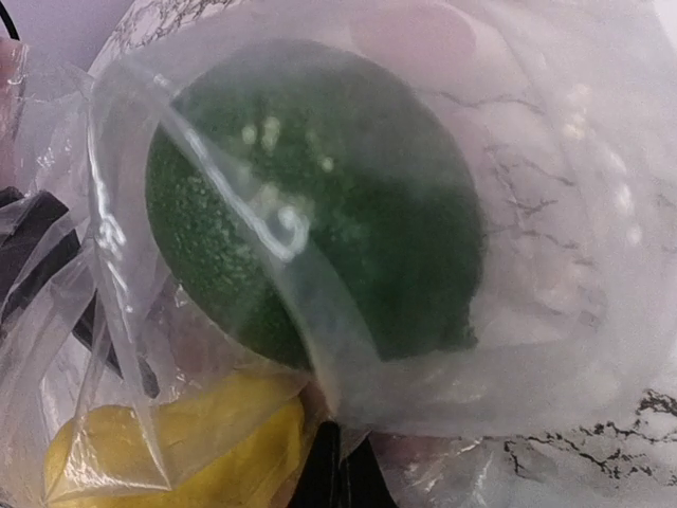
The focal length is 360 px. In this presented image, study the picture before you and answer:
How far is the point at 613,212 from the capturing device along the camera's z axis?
0.238ft

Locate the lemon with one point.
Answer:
(180, 445)

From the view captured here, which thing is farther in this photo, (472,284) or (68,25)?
(68,25)

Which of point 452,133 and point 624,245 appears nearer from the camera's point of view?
point 624,245

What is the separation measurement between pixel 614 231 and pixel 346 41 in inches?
5.00

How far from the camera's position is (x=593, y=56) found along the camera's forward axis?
0.081m

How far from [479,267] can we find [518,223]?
0.61 inches

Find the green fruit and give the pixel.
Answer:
[317,201]

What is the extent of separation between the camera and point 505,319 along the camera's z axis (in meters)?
0.083

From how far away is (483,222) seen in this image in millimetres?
92

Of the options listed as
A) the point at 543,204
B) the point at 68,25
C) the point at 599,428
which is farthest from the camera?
the point at 68,25

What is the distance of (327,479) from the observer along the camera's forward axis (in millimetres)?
66

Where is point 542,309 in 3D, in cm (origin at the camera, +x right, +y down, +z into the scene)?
(5.2, 1.4, 7.8)

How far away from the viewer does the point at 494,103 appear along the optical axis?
0.097 m

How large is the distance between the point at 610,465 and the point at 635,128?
0.087 metres

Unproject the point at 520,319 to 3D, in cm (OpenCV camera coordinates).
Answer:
(4.7, 1.7, 8.1)

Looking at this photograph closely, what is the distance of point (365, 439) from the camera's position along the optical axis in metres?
0.080

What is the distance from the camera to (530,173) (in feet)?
0.286

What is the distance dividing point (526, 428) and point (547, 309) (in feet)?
0.097
